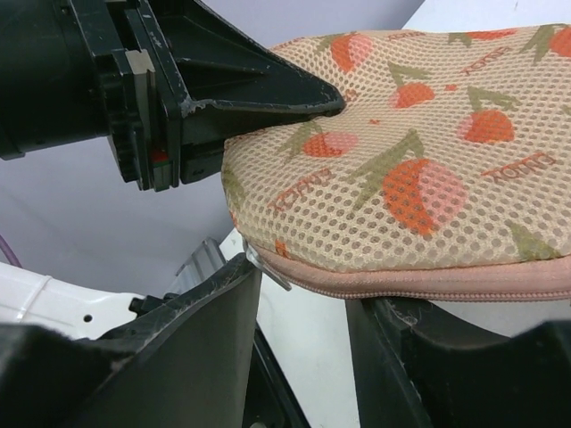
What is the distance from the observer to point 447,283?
99 mm

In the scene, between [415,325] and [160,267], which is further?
[160,267]

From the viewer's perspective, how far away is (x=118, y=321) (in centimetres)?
35.8

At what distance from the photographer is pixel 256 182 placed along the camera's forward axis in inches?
5.51

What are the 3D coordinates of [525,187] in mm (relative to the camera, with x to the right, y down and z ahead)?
(70, -8, 109)

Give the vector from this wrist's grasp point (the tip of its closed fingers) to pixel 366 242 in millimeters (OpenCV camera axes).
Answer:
(17, -10, -41)

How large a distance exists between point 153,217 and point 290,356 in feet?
1.19

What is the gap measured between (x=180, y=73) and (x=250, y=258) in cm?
7.9

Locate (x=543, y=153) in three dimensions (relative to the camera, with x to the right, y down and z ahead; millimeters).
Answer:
(81, -19, 116)

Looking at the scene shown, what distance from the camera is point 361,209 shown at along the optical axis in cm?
11.6

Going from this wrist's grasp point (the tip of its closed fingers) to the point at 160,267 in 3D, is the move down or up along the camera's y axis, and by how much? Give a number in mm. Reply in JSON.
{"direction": "down", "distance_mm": 76}

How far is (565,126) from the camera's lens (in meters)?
0.12

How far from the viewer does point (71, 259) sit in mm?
642

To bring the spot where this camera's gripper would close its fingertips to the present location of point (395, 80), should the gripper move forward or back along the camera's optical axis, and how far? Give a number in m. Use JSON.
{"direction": "forward", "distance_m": 0.028}

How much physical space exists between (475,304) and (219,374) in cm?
27.8

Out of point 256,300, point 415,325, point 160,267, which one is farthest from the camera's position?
point 160,267

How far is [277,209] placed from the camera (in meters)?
0.13

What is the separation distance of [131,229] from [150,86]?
56.3 cm

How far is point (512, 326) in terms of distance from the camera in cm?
27.5

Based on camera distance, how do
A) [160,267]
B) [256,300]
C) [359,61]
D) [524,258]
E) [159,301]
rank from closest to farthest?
[524,258], [256,300], [359,61], [159,301], [160,267]

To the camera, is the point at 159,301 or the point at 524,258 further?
the point at 159,301

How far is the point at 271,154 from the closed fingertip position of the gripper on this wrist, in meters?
0.04

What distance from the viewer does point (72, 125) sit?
15.5 centimetres

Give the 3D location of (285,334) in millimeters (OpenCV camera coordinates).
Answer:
(1, 136, 438)

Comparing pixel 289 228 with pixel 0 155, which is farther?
pixel 0 155

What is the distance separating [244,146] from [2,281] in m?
0.30

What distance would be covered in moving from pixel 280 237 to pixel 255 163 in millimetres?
40
